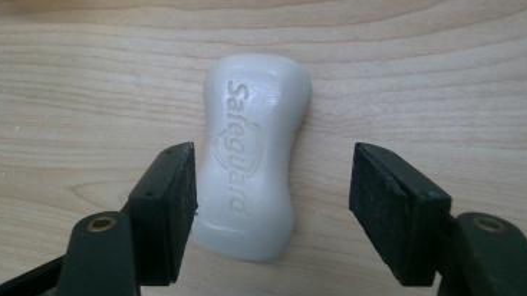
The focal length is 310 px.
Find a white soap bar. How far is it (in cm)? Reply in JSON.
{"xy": [257, 88], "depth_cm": 13.7}
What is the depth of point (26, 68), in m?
0.20
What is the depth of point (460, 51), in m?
0.15
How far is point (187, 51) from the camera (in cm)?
17.7
